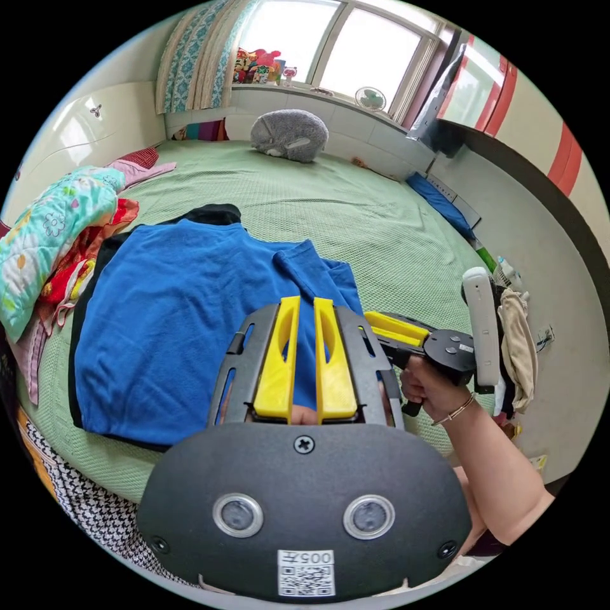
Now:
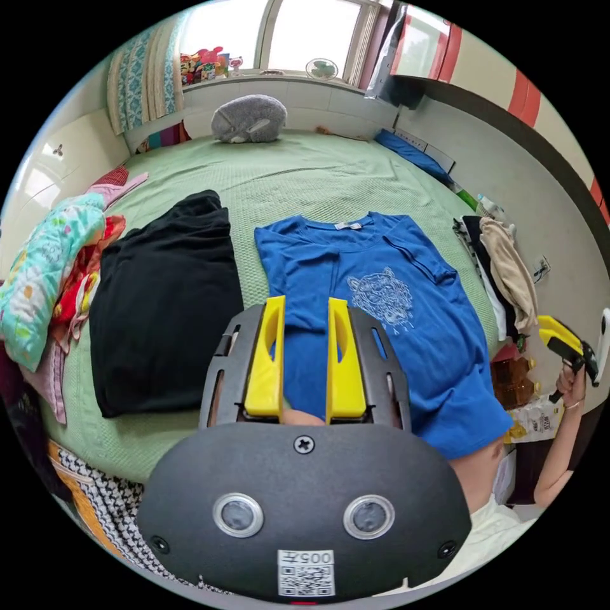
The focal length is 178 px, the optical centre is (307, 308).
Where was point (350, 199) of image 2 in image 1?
[377, 246]
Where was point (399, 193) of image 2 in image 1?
[425, 246]
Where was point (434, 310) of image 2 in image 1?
hidden
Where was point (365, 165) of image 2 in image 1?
[395, 208]
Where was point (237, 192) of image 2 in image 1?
[261, 212]
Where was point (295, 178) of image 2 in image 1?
[324, 209]
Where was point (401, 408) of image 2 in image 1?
on the gripper
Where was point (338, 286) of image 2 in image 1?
hidden
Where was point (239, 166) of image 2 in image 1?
[269, 182]
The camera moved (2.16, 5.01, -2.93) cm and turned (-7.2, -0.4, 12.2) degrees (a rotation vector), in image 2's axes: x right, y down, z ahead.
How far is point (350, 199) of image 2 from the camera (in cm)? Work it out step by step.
Same point in image 1: (377, 246)
Lens distortion: too large to triangulate
Depth ≈ 40.9 cm
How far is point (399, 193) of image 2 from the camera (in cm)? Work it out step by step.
Same point in image 1: (425, 246)
Lens distortion: too large to triangulate
Depth ≈ 48.6 cm
